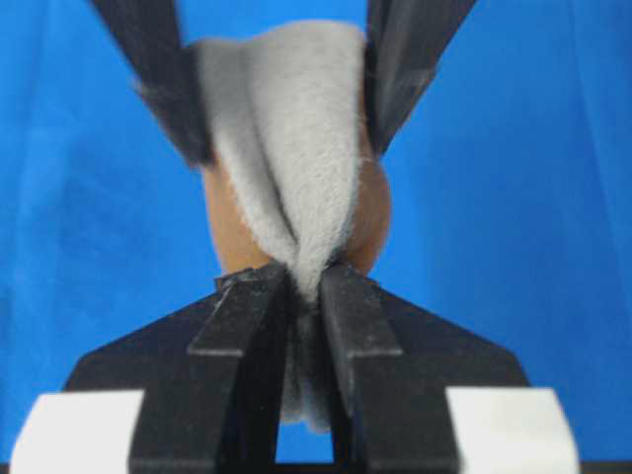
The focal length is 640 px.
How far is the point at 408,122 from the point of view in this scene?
0.32 meters

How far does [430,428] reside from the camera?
0.225 feet

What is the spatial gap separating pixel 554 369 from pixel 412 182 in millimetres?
108

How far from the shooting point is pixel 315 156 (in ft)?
0.50

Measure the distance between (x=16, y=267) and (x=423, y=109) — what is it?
0.21 metres

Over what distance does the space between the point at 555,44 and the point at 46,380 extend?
0.992ft

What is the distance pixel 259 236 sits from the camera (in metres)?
0.15

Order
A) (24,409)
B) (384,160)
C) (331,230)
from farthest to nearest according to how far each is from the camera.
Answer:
1. (384,160)
2. (24,409)
3. (331,230)

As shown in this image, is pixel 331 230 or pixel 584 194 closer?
pixel 331 230

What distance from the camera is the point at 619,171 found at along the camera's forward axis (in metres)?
0.32

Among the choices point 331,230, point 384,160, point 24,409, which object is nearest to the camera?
point 331,230

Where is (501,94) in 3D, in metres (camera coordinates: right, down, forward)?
(0.098, -0.079, 0.332)

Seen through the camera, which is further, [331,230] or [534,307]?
[534,307]

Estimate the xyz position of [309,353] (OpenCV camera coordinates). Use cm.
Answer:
(-0.1, 2.5, 15.3)

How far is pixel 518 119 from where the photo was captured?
327 millimetres

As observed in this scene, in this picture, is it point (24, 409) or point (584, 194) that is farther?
point (584, 194)

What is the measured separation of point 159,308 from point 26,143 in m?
0.10

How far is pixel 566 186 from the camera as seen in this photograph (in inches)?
12.47

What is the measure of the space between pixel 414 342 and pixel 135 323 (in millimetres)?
214

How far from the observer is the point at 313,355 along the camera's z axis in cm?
15.3

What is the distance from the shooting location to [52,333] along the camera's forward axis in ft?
0.91

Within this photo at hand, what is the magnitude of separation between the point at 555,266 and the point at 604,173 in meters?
0.06

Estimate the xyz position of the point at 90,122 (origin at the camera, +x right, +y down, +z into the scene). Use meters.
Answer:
(-0.108, -0.060, 0.311)
